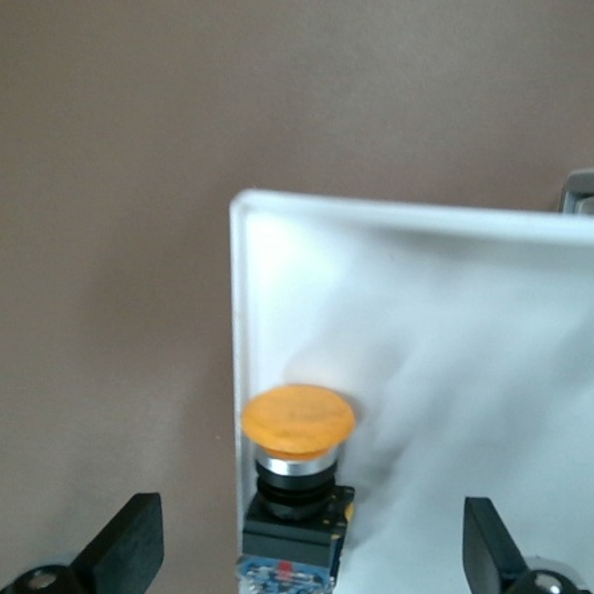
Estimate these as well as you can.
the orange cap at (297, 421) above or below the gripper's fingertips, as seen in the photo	above
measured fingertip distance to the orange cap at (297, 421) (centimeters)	3
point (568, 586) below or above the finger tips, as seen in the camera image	below
